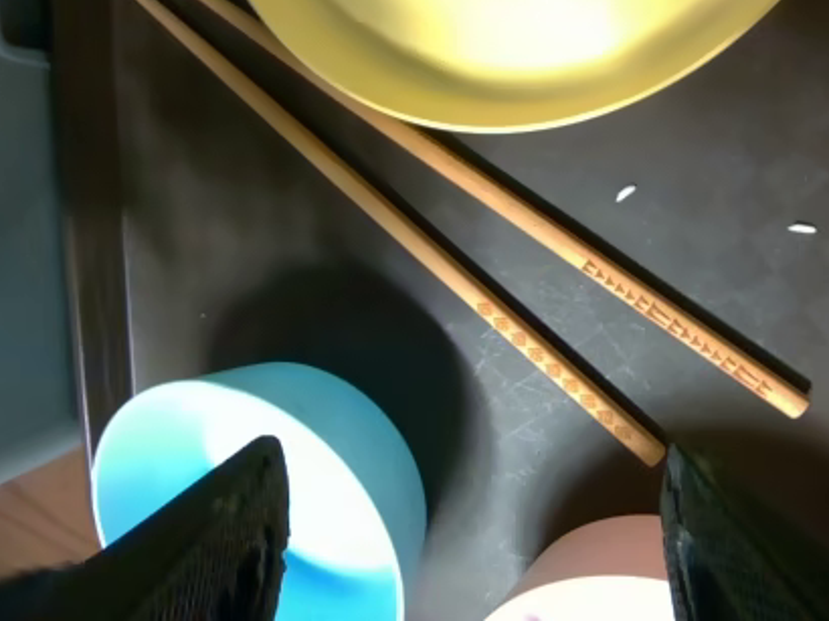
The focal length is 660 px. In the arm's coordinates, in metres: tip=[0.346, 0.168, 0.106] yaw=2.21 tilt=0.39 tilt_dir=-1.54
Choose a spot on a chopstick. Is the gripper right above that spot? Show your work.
Chopstick: at (759, 379)
Spot straight below the gripper: (589, 297)
Error right in the image ~ 0.048 m
Error up in the image ~ -0.019 m
Image right, in the arm's axes = (cos(yaw), sin(yaw)) = (cos(2.21), sin(2.21)) = (-0.597, 0.803)
Image up, in the arm's axes = (-sin(yaw), cos(yaw)) = (-0.803, -0.597)
Move = error right * image right + error up * image up = 0.048 * (-0.597, 0.803) + (-0.019) * (-0.803, -0.597) = (-0.013, 0.050) m
New position = tip + move = (0.346, 0.168) + (-0.013, 0.050) = (0.333, 0.218) m
Length of the move = sqrt((-0.013)**2 + 0.050**2) = 0.052 m
Lined up (within 0.02 m)? 0.052 >= 0.02, so no
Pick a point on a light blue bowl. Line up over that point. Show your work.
Light blue bowl: at (187, 421)
Spot straight below the gripper: (589, 297)
Error right in the image ~ -0.146 m
Error up in the image ~ -0.059 m
Image right, in the arm's axes = (cos(yaw), sin(yaw)) = (cos(2.21), sin(2.21)) = (-0.597, 0.803)
Image up, in the arm's axes = (-sin(yaw), cos(yaw)) = (-0.803, -0.597)
Move = error right * image right + error up * image up = -0.146 * (-0.597, 0.803) + (-0.059) * (-0.803, -0.597) = (0.135, -0.082) m
New position = tip + move = (0.346, 0.168) + (0.135, -0.082) = (0.481, 0.086) m
Length of the move = sqrt(0.135**2 + (-0.082)**2) = 0.158 m
Already lined up (within 0.02 m)? 0.158 >= 0.02, so no
